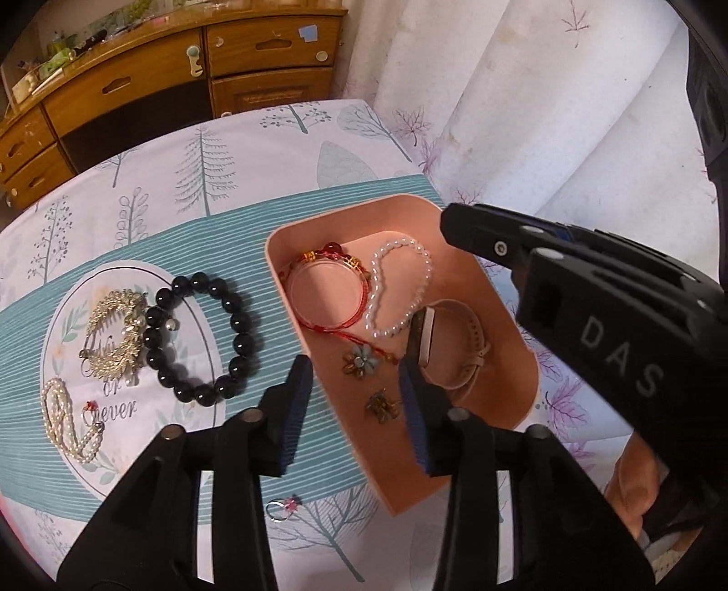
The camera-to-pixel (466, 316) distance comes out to 19.9 cm.
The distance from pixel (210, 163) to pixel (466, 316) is 27.6 cm.
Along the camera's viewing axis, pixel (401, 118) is 49.8 cm out.
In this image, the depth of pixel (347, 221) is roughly 19.3 cm.
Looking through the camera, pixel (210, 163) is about 23.5 cm away.
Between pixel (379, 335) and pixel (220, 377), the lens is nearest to pixel (220, 377).
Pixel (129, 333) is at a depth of 14.9 cm.
